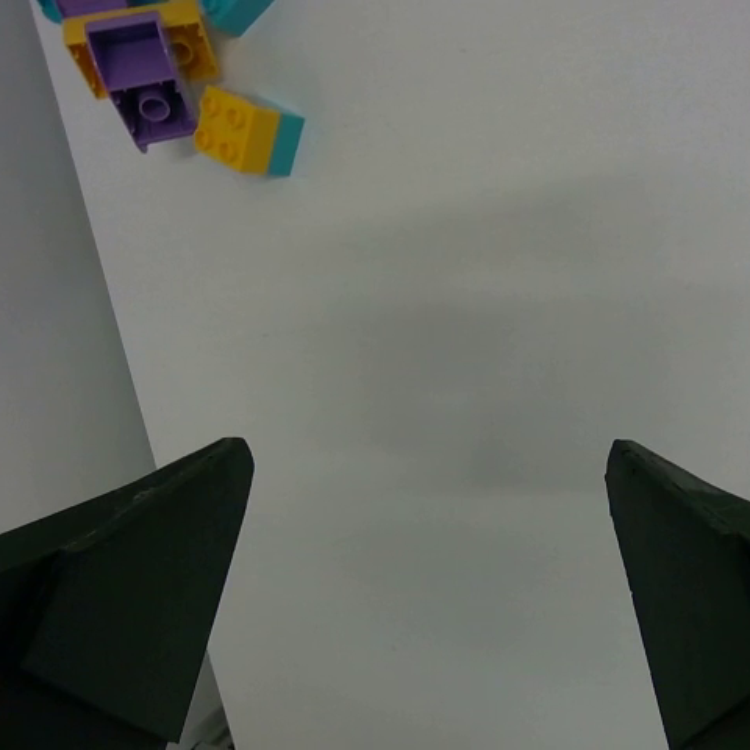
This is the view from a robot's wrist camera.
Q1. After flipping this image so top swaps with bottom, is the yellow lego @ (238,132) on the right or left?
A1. left

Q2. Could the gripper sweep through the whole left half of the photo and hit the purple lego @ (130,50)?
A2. yes

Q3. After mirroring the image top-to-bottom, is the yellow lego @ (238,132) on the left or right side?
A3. left

